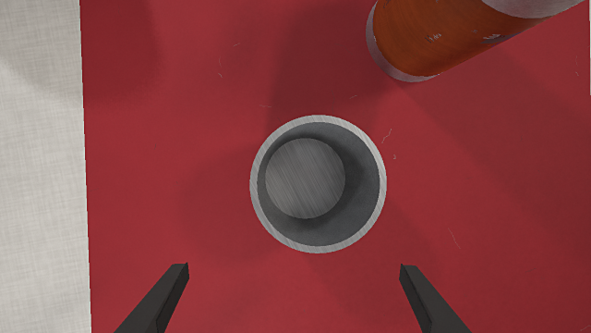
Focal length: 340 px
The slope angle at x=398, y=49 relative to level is 90°.
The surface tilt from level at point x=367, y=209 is 89°.
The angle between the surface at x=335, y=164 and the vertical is 89°.
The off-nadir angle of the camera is 5°.
